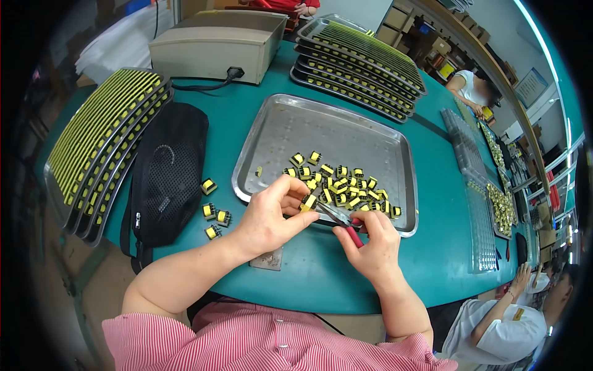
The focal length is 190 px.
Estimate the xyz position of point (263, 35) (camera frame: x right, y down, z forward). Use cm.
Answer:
(-8.6, -35.2, 32.4)

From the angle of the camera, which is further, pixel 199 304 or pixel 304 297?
pixel 199 304

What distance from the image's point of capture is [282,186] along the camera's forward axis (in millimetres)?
222

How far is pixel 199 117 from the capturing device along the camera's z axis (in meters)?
0.311

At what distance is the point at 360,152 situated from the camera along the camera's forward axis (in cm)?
41.5

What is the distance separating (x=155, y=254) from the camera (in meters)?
0.230

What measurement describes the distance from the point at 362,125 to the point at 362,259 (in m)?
0.338

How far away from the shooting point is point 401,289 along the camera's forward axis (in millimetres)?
230

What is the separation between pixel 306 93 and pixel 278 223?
391 mm

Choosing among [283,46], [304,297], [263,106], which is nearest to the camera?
[304,297]

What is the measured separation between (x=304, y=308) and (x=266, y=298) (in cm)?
6.3

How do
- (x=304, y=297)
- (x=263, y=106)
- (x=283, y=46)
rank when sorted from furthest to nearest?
(x=283, y=46), (x=263, y=106), (x=304, y=297)

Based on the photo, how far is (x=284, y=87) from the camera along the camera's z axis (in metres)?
0.460

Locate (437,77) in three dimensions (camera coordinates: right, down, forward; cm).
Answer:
(191.1, -155.9, 178.3)

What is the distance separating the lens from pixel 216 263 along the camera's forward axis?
0.634 ft

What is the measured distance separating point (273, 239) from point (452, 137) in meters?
0.788

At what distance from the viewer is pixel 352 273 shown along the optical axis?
0.299 meters

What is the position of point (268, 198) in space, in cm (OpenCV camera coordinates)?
(-3.6, 1.1, 21.0)

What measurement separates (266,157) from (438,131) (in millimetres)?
660

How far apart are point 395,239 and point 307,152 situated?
0.772 feet

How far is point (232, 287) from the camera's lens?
0.248 m

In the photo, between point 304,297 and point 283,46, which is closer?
point 304,297
